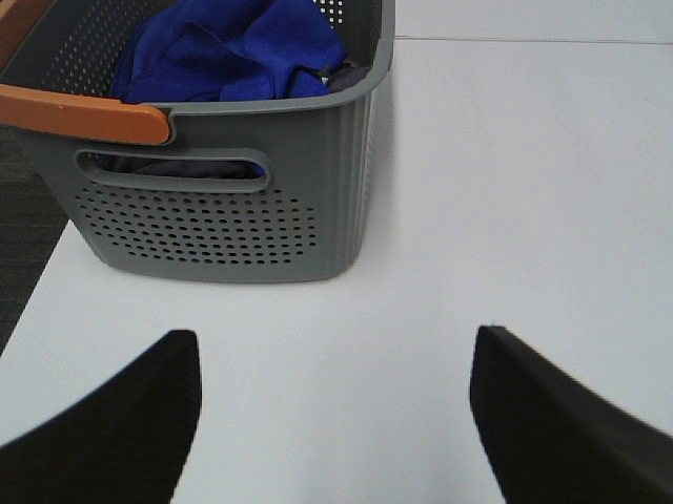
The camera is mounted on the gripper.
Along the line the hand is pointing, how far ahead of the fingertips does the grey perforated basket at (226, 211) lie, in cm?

23

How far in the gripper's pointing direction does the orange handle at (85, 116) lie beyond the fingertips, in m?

0.19

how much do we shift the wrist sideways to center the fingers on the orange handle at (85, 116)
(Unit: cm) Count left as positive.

13

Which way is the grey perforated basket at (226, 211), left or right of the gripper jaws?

left

